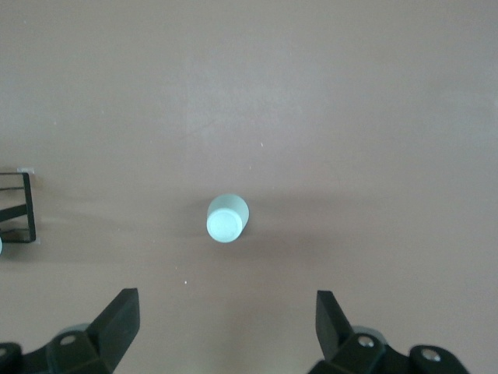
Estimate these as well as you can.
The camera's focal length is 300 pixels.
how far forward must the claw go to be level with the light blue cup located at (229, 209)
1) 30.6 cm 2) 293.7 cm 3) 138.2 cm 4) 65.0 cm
1)

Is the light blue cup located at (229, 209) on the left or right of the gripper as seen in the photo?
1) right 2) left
2)

